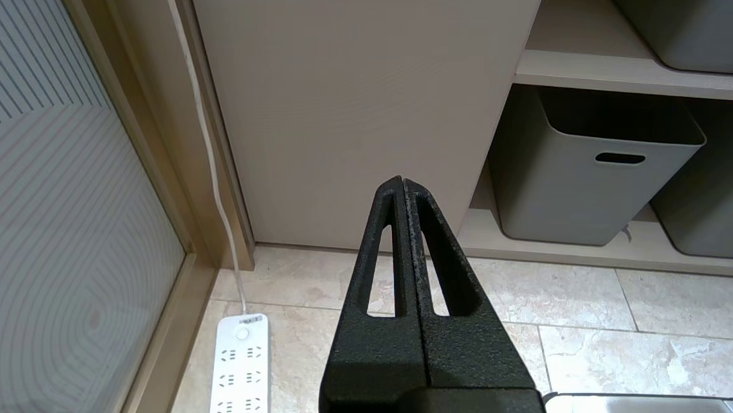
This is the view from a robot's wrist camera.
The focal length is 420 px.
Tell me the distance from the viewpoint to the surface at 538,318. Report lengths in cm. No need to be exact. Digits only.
82

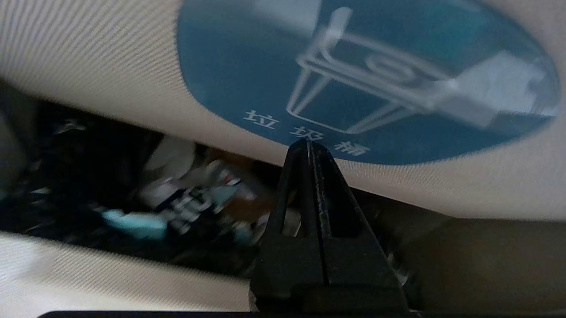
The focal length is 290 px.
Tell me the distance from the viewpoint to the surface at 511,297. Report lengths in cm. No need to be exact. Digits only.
22

